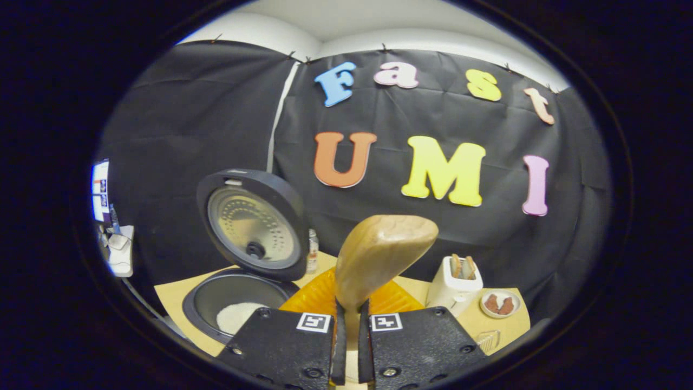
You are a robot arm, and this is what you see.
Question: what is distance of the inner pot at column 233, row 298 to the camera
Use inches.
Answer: That's 10.7 inches.

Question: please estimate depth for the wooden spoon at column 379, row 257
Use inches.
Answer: The depth is 2.7 inches.

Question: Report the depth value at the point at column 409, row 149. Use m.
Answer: 0.706 meters, roughly.

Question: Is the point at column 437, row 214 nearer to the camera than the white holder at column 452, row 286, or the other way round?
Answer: The white holder at column 452, row 286 is nearer the lens.

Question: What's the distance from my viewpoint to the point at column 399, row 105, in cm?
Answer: The camera is 70.5 centimeters from the point at column 399, row 105.

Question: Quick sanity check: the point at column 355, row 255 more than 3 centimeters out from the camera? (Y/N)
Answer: Y

